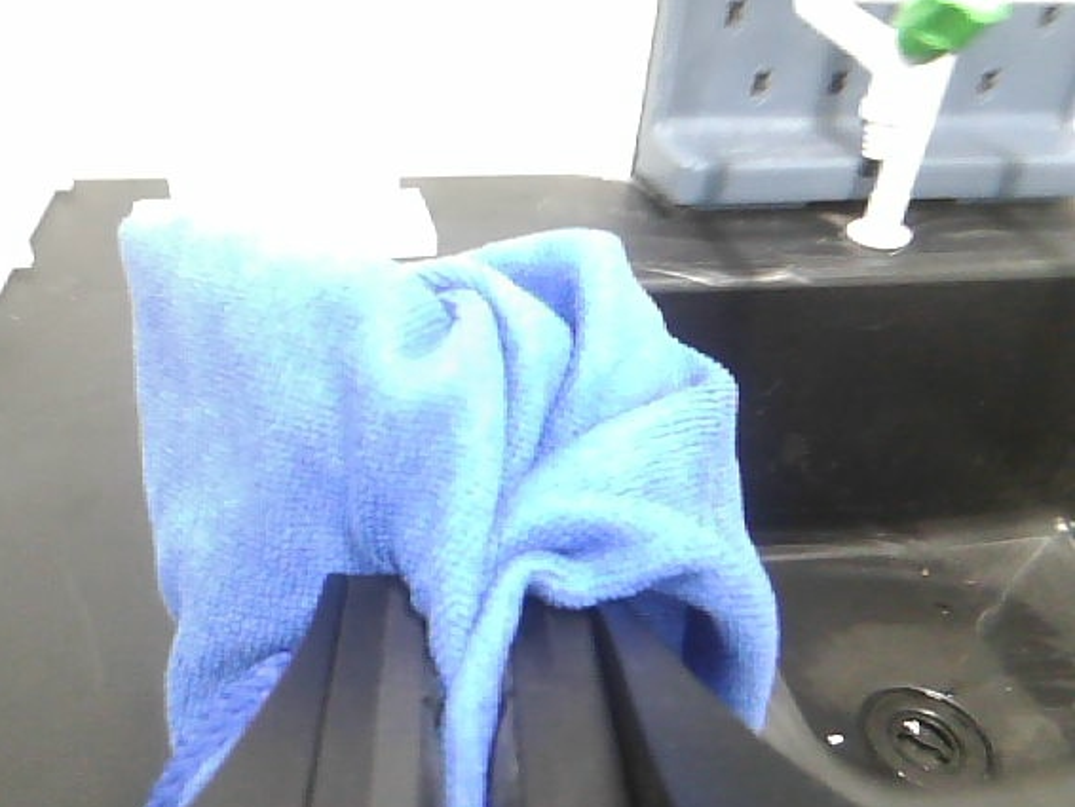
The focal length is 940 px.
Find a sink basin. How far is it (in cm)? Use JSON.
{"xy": [924, 690], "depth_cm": 72.5}
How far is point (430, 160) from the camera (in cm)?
81.6
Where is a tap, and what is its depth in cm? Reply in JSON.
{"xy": [897, 103], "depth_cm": 50.4}
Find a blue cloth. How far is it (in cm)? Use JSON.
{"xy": [413, 443], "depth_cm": 11.1}
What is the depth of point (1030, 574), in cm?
81.7
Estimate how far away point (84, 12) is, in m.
0.710
